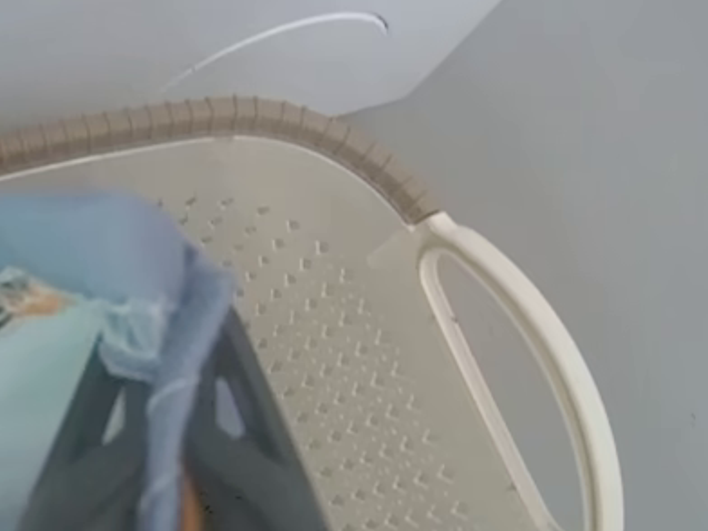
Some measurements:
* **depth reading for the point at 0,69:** 9.1 inches
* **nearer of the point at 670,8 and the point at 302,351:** the point at 302,351
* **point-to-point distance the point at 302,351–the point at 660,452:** 7.9 inches
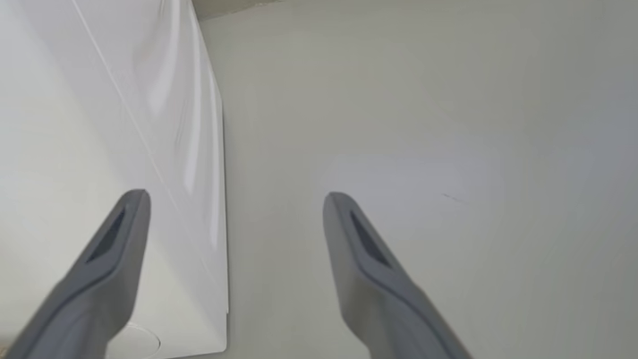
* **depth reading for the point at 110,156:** 8.6 inches
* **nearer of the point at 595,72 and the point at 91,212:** the point at 91,212
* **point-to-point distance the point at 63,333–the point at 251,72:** 28.3 inches
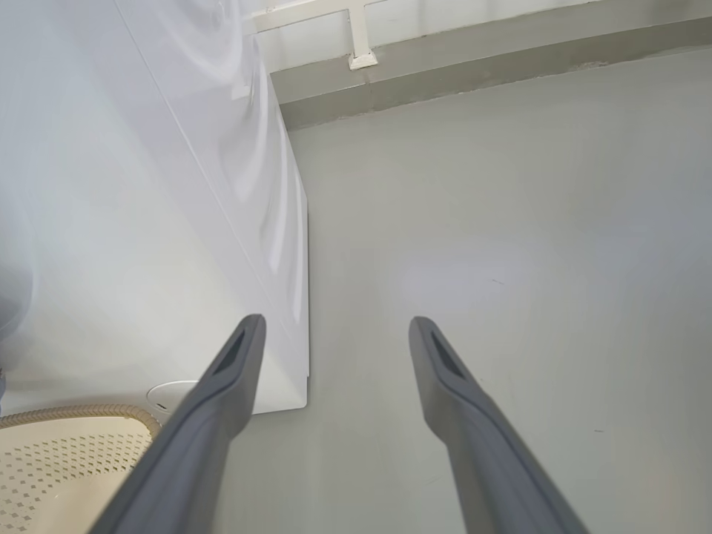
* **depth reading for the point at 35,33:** 4.9 inches
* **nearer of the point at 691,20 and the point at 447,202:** the point at 447,202
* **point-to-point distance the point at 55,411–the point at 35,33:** 13.9 inches
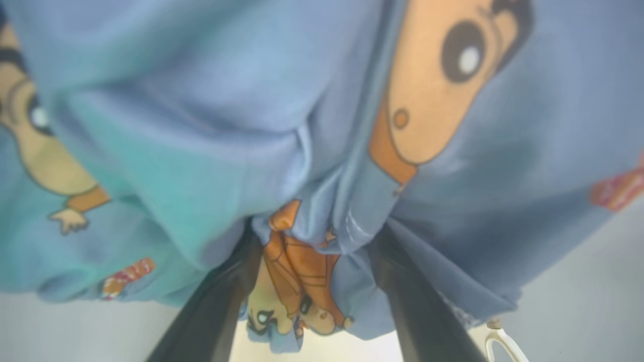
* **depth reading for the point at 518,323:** 14.2 inches
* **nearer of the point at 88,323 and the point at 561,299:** the point at 88,323
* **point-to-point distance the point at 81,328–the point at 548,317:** 25.3 inches
